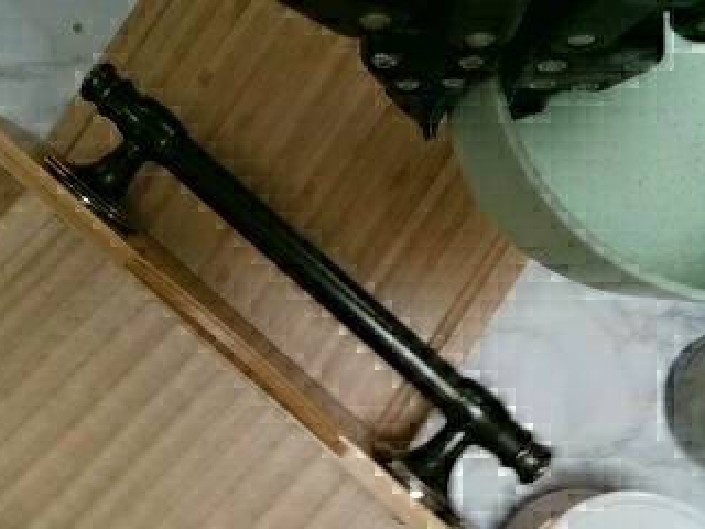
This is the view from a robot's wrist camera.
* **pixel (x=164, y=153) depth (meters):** 0.355
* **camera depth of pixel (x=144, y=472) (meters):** 0.405
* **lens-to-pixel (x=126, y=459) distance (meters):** 0.405
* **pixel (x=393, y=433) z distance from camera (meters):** 0.416
